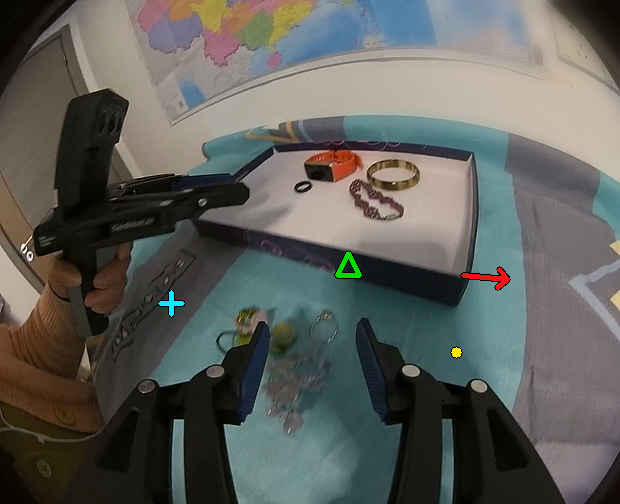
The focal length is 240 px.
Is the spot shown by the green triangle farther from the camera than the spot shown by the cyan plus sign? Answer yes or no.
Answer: No.
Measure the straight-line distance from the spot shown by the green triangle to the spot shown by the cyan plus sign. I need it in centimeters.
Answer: 18.4 centimeters.
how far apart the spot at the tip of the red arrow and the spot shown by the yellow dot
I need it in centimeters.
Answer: 7.4 centimeters.
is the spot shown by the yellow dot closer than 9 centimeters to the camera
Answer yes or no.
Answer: No.
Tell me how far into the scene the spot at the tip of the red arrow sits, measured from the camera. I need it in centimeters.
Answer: 13.2 centimeters.
